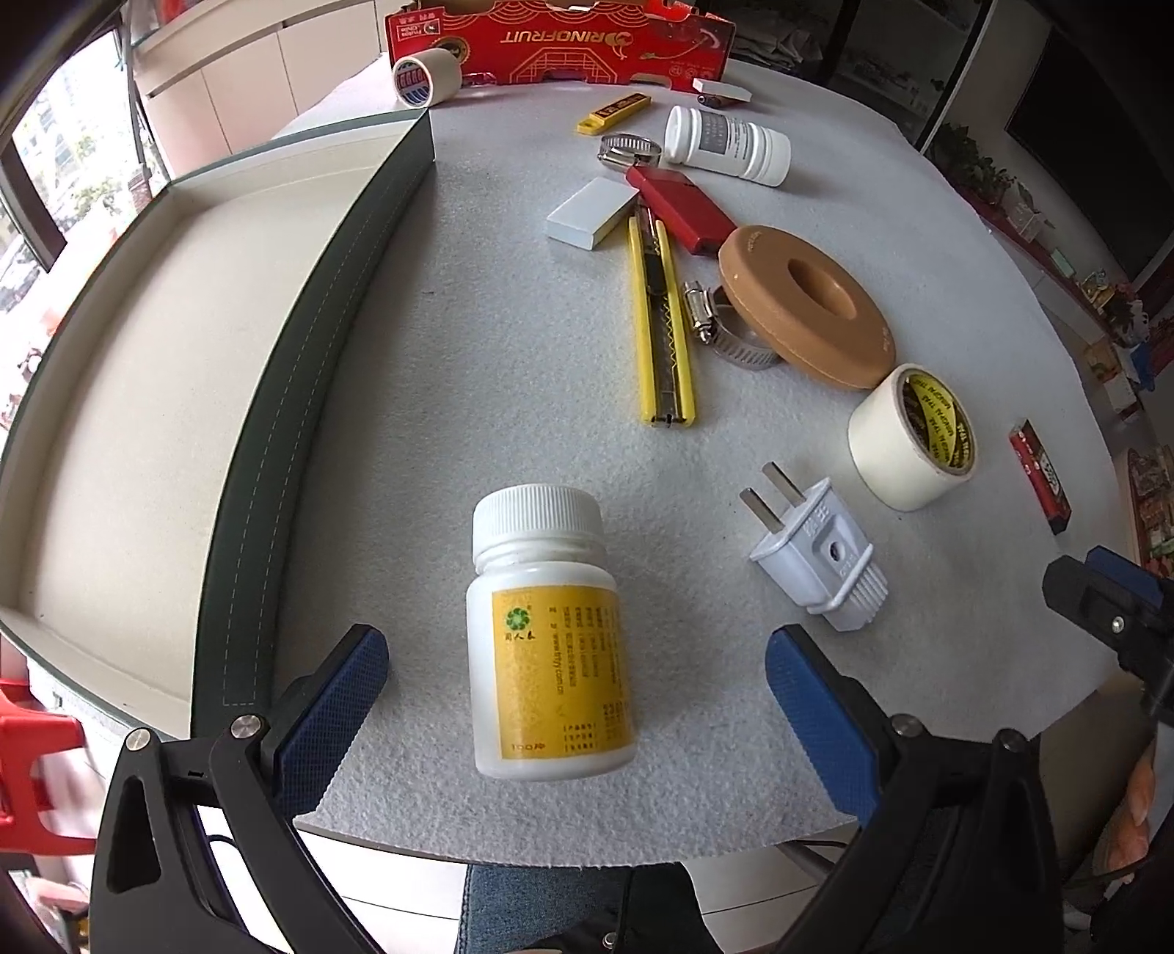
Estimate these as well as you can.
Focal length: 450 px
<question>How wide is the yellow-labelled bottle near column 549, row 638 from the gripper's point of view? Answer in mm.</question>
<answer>32</answer>
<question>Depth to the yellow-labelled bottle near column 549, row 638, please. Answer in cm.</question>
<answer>8.2</answer>
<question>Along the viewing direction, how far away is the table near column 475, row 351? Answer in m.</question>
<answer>0.147</answer>
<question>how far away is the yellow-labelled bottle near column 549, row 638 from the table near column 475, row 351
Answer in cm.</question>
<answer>10.5</answer>
